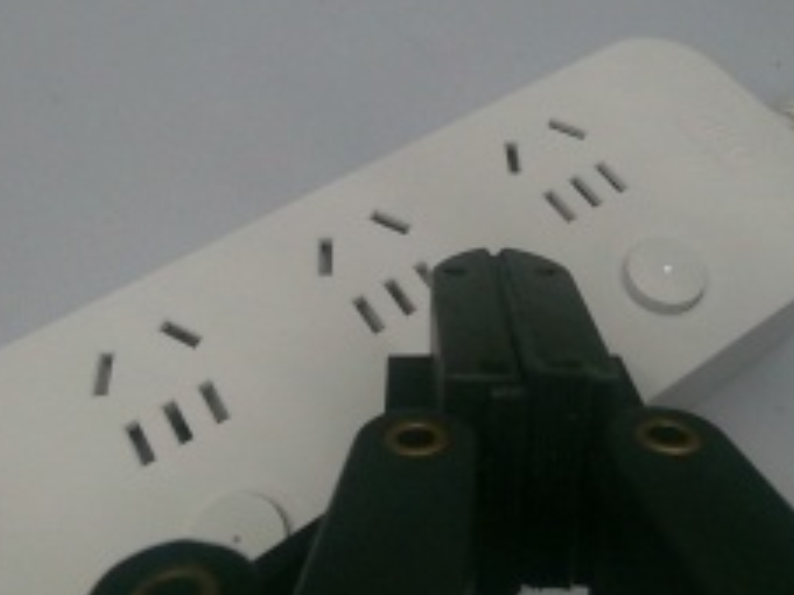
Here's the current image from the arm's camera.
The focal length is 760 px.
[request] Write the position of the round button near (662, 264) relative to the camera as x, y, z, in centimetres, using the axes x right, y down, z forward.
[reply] [4.5, 0.0, 13.7]
